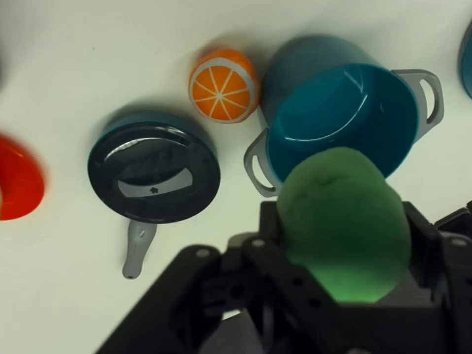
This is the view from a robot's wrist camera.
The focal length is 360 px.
The breadth of the orange-slice toy located at [222, 88] is about 2.1 inches.
From the lens, the pear plush toy located at [342, 221] is about 5.5 inches away.
The depth of the lidded pan is 12.0 inches.
Going straight from the orange-slice toy located at [222, 88] to the pear plush toy located at [342, 221] covers 6.2 inches.
